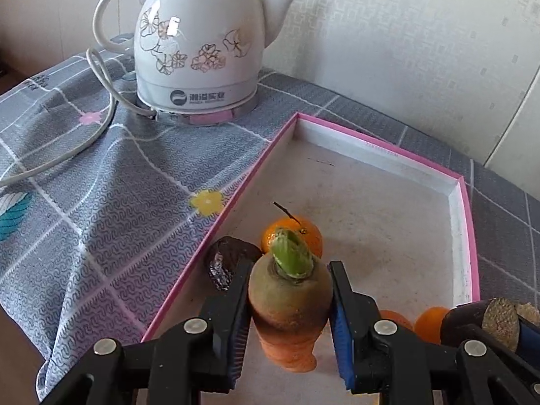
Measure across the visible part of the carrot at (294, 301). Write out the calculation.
Physical span ≈ 2.8 cm
Endpoints: (248, 289), (329, 310)
Span in the image = √((329 − 248)² + (310 − 289)²) = 84 px
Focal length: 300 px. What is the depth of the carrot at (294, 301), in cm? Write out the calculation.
Depth = focal length × physical span / span in the image = 300 × 2.8 / 84 = 10.0 cm
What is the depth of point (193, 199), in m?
0.231
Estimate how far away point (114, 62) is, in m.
0.360
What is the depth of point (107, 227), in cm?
17.1
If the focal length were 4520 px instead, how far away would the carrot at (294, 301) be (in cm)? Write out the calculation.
Depth = focal length × physical span / span in the image = 4520 × 2.8 / 84 = 150.7 cm
